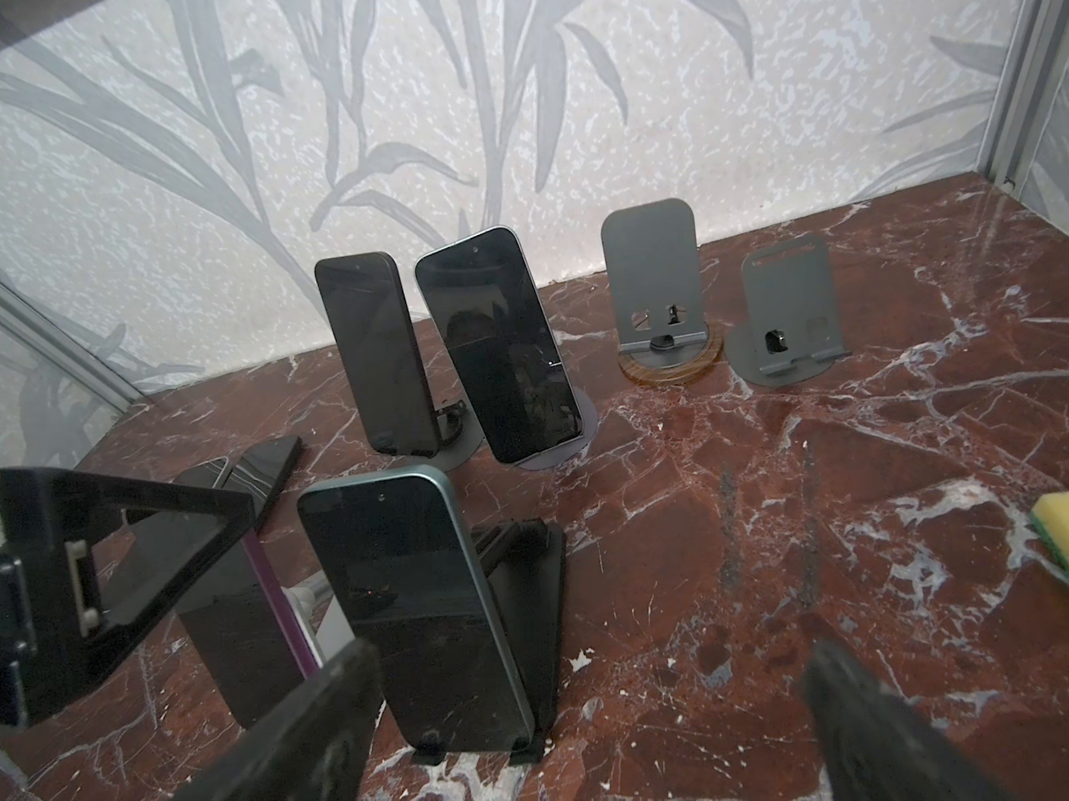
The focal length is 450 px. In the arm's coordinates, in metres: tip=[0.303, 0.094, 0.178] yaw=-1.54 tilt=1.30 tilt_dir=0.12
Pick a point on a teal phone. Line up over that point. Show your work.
Teal phone: pixel (413, 609)
Spot straight below the gripper: (695, 797)
Gap right in the picture ~ -0.099 m
Gap up in the picture ~ 0.054 m
Picture right, in the arm's axes = (cos(yaw), sin(yaw)) = (cos(-1.54), sin(-1.54)) = (0.031, -1.000)
Picture up, in the arm's axes = (-sin(yaw), cos(yaw)) = (1.000, 0.031)
Move = gap right * picture right + gap up * picture up = -0.099 * (0.031, -1.000) + 0.054 * (1.000, 0.031) = (0.051, 0.101) m
Goal = tip + move = (0.303, 0.094) + (0.051, 0.101) = (0.354, 0.195) m
Distance to move = sqrt(0.051**2 + 0.101**2) = 0.113 m
Lined up before moving (within 0.02 m)? 0.113 >= 0.02, so no
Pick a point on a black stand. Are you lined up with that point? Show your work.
Black stand: pixel (537, 595)
Spot straight below the gripper: (695, 797)
Gap right in the picture ~ -0.080 m
Gap up in the picture ~ 0.097 m
Picture right, in the arm's axes = (cos(yaw), sin(yaw)) = (cos(-1.54), sin(-1.54)) = (0.031, -1.000)
Picture up, in the arm's axes = (-sin(yaw), cos(yaw)) = (1.000, 0.031)
Move = gap right * picture right + gap up * picture up = -0.080 * (0.031, -1.000) + 0.097 * (1.000, 0.031) = (0.095, 0.083) m
Goal = tip + move = (0.303, 0.094) + (0.095, 0.083) = (0.398, 0.177) m
Distance to move = sqrt(0.095**2 + 0.083**2) = 0.126 m
Lined up (within 0.02 m)? 0.126 >= 0.02, so no
